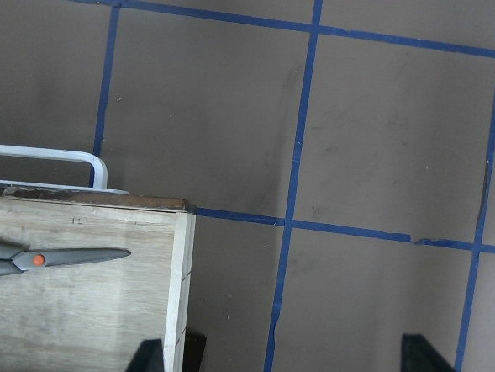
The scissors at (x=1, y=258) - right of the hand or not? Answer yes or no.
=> no
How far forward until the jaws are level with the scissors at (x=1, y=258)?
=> 19.1 centimetres in the pointing direction.
